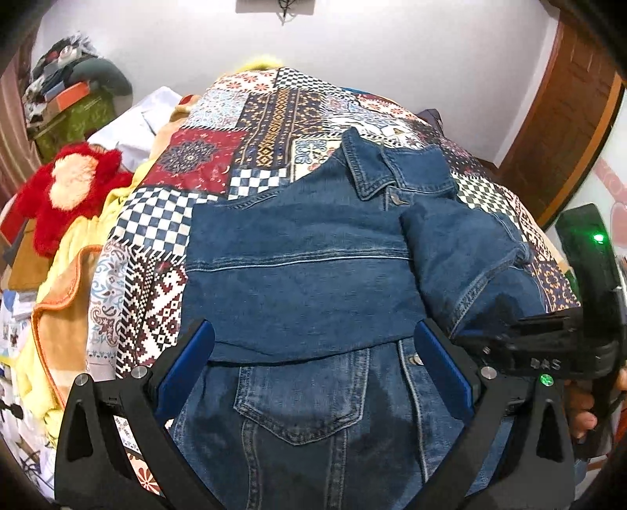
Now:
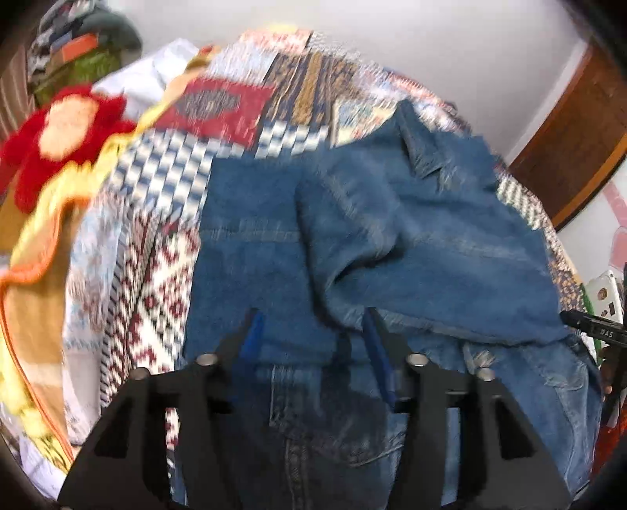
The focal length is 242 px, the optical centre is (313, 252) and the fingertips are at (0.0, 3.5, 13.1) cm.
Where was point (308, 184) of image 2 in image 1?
[267, 223]
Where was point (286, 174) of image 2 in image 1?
[249, 217]
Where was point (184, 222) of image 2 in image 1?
[174, 261]
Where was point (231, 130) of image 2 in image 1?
[206, 181]
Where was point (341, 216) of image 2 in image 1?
[291, 246]
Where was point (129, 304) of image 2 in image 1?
[136, 324]
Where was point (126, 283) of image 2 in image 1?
[133, 309]
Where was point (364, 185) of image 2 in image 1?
[310, 217]
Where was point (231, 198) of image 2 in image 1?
[206, 242]
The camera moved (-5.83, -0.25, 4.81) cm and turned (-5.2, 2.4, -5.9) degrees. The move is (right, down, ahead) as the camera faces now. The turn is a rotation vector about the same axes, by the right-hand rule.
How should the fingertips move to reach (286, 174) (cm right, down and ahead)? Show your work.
Same point in image 1: (249, 217)
Lens distortion: small
Corrected for the turn = (249, 217) rotated by (5.2, -2.4, 5.9) degrees = (242, 187)
Disparity in x = 242 − 286 = -44 px
Pixels from centre = 242 − 313 = -71 px
Depth = (focal length × move right − pixels from centre × move ahead) / disparity = (242 × (-5.83) − (-71) × 4.81) / (-44) = (-1410.86 − (-341.51)) / (-44) = -1069.35 / (-44) = 24.3 cm
Right of the camera ≈ -2.9 cm
Down from the camera ≈ -8.2 cm
From the fingertips = (right, down, depth) − fingertips = (-2.9, -8.2, 24.3) − (0.0, 3.5, 13.1) = (-2.9, -11.7, 11.2) cm
Between the fingers? no
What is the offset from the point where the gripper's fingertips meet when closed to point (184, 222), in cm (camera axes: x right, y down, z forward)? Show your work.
Same point in image 1: (174, 261)
Lens distortion: too large to triangulate
Estimated depth ≈ 21.6 cm
Right of the camera ≈ -12.9 cm
Down from the camera ≈ -3.0 cm
From the fingertips = (right, down, depth) − fingertips = (-12.9, -3.0, 21.6) − (0.0, 3.5, 13.1) = (-12.9, -6.5, 8.5) cm
Between the fingers? no
